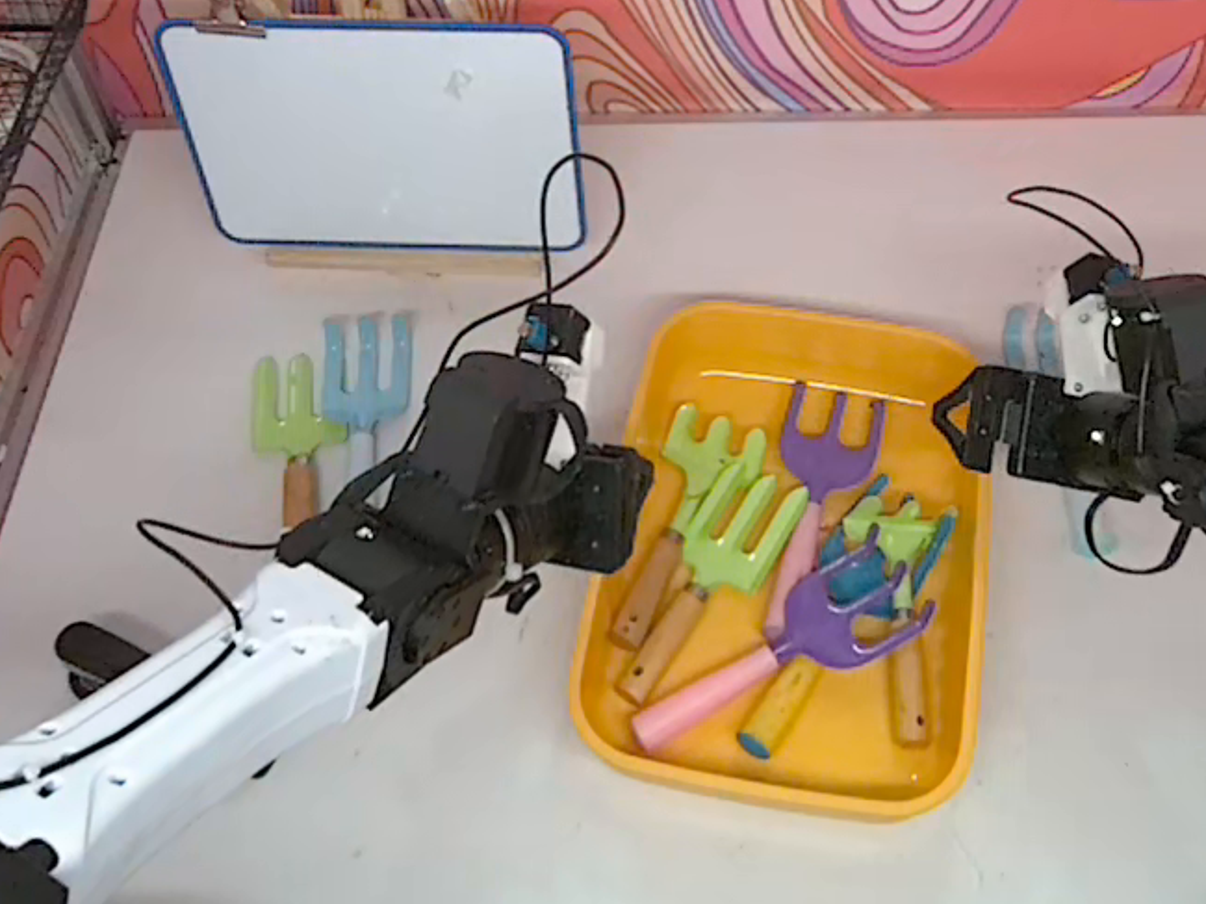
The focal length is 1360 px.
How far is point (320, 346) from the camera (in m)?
1.06
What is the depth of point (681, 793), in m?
0.82
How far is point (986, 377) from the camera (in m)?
0.84
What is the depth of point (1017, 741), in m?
0.88
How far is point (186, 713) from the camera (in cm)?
50.5
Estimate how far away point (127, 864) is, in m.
0.48
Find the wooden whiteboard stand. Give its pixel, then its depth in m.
(277, 257), 1.096 m
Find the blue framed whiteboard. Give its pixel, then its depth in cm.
(449, 110), 98.5 cm
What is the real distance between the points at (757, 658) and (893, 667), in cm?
9.0
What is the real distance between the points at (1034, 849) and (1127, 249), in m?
0.38
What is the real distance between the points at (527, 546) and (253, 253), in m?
0.50
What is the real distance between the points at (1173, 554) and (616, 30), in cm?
64.8
